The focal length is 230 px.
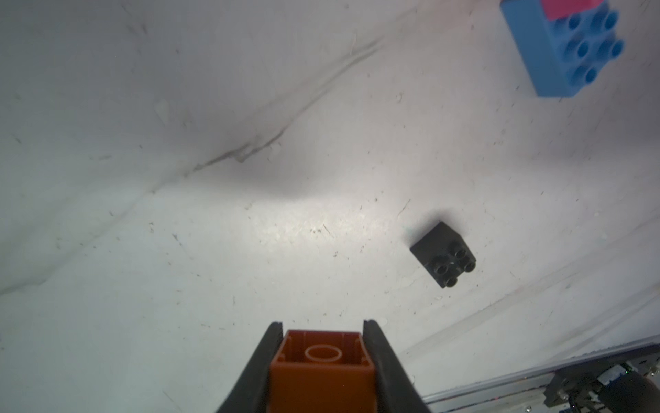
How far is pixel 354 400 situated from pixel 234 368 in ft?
0.537

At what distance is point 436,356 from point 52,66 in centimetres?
33.8

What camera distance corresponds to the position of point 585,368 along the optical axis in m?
0.319

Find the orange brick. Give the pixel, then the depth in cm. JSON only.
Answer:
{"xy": [322, 368], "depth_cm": 6.6}

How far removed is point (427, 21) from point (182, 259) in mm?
187

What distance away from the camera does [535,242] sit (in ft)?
0.666

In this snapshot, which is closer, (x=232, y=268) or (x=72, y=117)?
(x=72, y=117)

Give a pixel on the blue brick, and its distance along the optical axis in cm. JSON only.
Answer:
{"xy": [564, 46], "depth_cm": 12.1}

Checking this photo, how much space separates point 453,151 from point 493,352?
0.240 m

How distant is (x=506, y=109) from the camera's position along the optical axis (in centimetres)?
14.9

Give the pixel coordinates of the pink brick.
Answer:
(567, 7)

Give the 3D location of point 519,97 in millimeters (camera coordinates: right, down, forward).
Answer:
(124, -63, 147)

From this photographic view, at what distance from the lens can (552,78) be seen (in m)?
0.133

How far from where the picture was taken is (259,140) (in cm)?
12.6

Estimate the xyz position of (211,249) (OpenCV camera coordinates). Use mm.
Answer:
(-71, 27, 145)

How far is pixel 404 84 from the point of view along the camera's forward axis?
130mm

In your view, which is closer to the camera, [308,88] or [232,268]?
[308,88]

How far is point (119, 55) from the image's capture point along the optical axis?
0.334ft

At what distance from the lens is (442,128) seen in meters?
0.145

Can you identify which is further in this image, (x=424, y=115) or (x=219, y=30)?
(x=424, y=115)
